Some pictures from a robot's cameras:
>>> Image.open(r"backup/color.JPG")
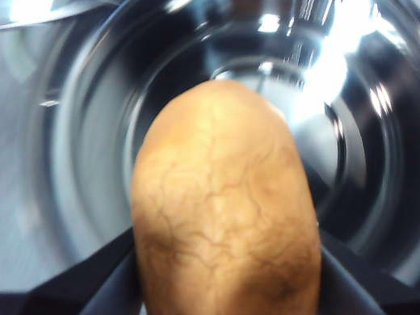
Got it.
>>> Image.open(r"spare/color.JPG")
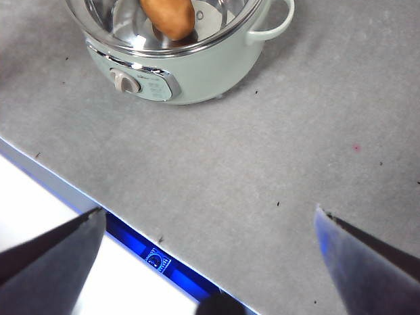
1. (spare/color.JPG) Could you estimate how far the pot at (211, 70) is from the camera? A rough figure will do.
Roughly 361 mm
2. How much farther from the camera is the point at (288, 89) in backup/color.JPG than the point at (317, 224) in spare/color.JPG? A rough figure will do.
151 mm
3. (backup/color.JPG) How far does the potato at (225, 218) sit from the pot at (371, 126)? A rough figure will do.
Roughly 209 mm
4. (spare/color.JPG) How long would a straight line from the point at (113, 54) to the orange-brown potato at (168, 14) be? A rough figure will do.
Roughly 89 mm
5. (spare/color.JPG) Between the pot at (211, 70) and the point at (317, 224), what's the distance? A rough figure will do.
Roughly 265 mm
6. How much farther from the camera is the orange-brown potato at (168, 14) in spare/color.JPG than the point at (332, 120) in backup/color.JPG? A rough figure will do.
95 mm
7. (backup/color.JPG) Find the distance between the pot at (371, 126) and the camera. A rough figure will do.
Roughly 255 mm
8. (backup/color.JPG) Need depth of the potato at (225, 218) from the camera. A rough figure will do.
Roughly 83 mm
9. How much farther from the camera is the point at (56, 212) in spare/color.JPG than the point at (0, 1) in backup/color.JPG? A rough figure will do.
58 mm
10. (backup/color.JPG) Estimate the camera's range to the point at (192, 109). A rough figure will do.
Roughly 97 mm
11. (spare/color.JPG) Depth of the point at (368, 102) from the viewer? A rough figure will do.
Roughly 434 mm
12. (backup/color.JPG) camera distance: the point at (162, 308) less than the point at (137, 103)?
Yes
